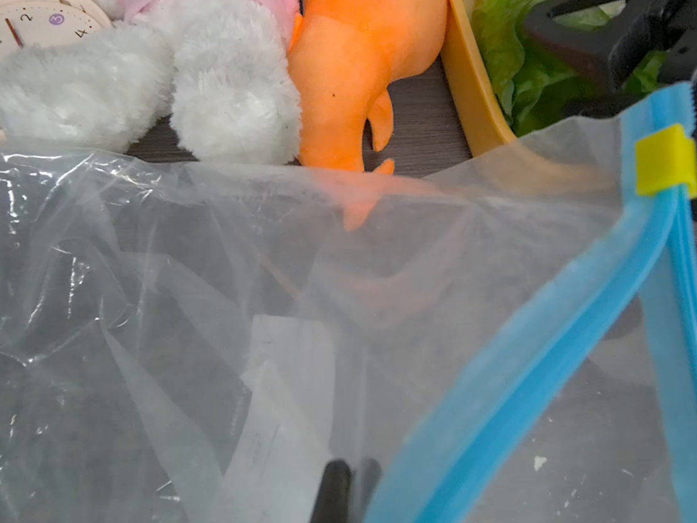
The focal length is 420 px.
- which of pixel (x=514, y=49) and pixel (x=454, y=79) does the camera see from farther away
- pixel (x=454, y=79)
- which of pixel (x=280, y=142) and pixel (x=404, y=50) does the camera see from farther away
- pixel (x=404, y=50)
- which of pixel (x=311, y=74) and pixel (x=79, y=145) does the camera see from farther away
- pixel (x=311, y=74)
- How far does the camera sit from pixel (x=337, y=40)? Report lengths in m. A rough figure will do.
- approximately 0.28 m
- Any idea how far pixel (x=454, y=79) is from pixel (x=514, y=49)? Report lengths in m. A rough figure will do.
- approximately 0.08 m
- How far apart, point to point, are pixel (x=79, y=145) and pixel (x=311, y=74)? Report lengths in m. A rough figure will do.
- approximately 0.15 m
